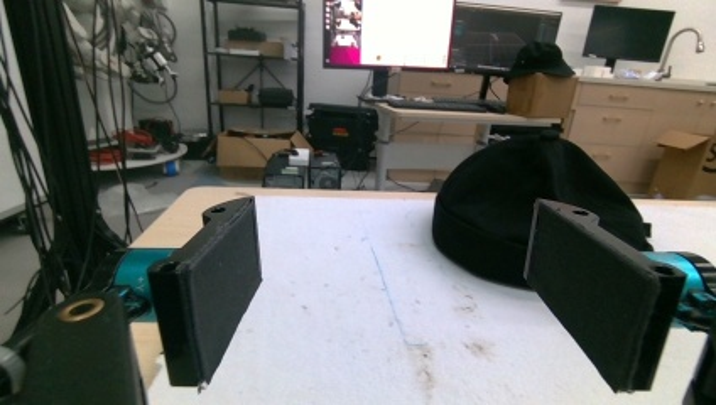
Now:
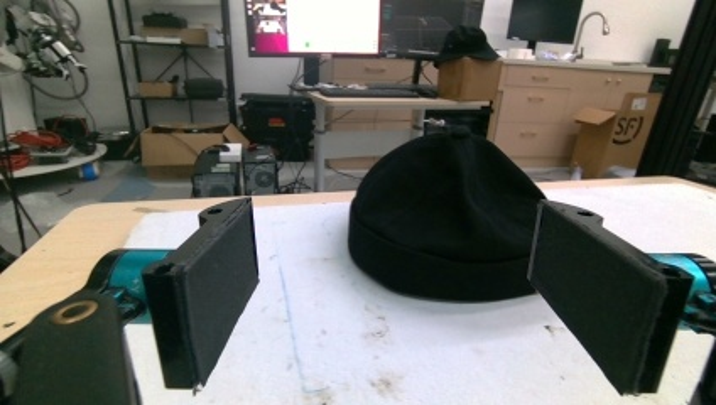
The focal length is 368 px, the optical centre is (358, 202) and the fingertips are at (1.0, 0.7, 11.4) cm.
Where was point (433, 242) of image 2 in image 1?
[520, 232]
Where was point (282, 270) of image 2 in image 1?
[374, 250]
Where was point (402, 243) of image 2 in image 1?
[490, 232]
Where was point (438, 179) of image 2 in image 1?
[525, 178]
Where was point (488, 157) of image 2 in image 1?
[577, 160]
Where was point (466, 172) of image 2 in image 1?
[555, 172]
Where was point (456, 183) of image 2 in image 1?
[544, 182]
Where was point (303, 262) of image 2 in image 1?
[391, 245]
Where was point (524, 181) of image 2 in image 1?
[610, 185]
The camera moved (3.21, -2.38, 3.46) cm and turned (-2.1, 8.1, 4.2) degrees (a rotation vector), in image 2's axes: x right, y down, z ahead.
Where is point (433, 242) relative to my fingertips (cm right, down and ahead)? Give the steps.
Match in image 1: (520, 232)
Lens distortion: small
Corrected for the turn = (520, 232) rotated by (2.1, -8.1, -4.2) degrees = (462, 208)
Disparity in y = 208 - 242 = -34 px
Pixels from centre = 208 - 202 = 6 px
Depth = (focal length * move down - pixels from centre * move ahead) / disparity = (368 * (-2.38) - 6 * 3.46) / (-34) = (-875.84 - 20.76) / (-34) = -896.6 / (-34) = 26.4 cm
Right of the camera = (x - centre x) * depth / focal length = (433 - 358) * 26.4 / 368 = 5.4 cm
Down from the camera = (y - centre y) * depth / focal length = (242 - 202) * 26.4 / 368 = 2.9 cm
Offset = (right, down, depth) - fingertips = (5.4, 2.9, 26.4) - (1.0, 0.7, 11.4) = (4.4, 2.2, 15.0) cm
Between the fingers? no
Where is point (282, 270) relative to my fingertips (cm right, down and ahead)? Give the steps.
Match in image 1: (374, 250)
Lens distortion: small
Corrected for the turn = (374, 250) rotated by (2.1, -8.1, -4.2) degrees = (325, 237)
Disparity in x = 325 - 282 = 43 px
Pixels from centre = 325 - 358 = -33 px
Depth = (focal length * move right - pixels from centre * move ahead) / disparity = (368 * 3.21 - (-33) * 3.46) / 43 = (1181.28 - (-114.18)) / 43 = 1295.46 / 43 = 30.1 cm
Right of the camera = (x - centre x) * depth / focal length = (282 - 358) * 30.1 / 368 = -6.2 cm
Down from the camera = (y - centre y) * depth / focal length = (270 - 202) * 30.1 / 368 = 5.6 cm
Offset = (right, down, depth) - fingertips = (-6.2, 5.6, 30.1) - (1.0, 0.7, 11.4) = (-7.2, 4.9, 18.7) cm
Between the fingers? no
